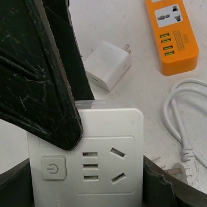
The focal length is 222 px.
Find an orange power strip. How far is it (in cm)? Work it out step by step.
Pixel: (171, 33)
Edge pixels: (154, 36), (192, 28)
Apparent size = √((192 − 154)² + (36 − 28)²) = 39 px
Actual size ≈ 5.1 cm
Distance = focal length × actual size ÷ apparent size = 222 × 5.1 ÷ 39 = 29.0 cm
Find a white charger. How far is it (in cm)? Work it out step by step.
Pixel: (110, 64)
Edge pixels: (92, 52), (121, 76)
Apparent size = √((121 − 92)² + (76 − 52)²) = 38 px
Actual size ≈ 5.6 cm
Distance = focal length × actual size ÷ apparent size = 222 × 5.6 ÷ 38 = 32.7 cm
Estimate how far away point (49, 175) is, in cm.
11.2
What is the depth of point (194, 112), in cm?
29.1
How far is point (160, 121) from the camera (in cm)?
30.0
